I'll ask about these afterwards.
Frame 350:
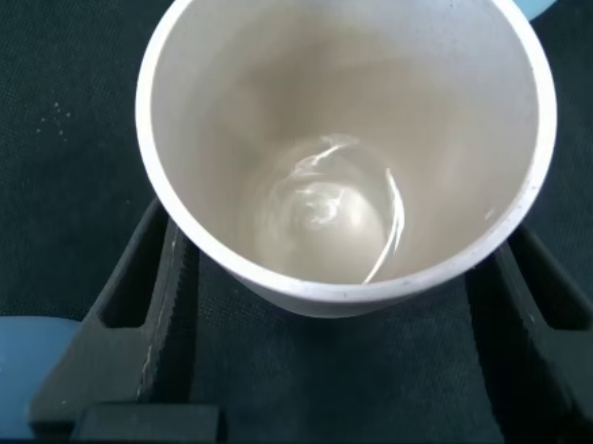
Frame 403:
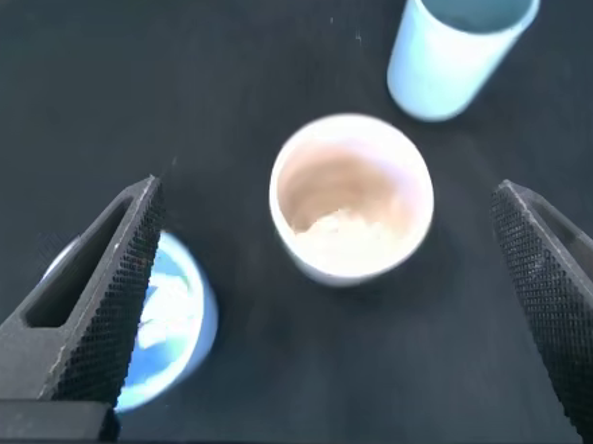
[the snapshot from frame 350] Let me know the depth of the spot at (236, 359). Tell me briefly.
Its depth is about 183 mm.
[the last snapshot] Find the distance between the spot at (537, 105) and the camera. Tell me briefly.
Its depth is about 335 mm.
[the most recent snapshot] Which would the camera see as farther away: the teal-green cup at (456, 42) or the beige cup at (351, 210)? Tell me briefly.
The beige cup is further away.
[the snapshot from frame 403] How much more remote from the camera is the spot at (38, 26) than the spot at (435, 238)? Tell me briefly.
Approximately 57 mm.
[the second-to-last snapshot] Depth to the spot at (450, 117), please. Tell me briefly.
Close to 117 mm.
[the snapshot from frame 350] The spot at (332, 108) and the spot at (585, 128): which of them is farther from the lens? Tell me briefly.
I'd go with the spot at (585, 128).
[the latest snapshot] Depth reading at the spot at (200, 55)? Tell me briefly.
The spot at (200, 55) sits about 352 mm away.
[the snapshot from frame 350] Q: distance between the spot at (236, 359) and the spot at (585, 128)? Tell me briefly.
Estimated: 182 mm.
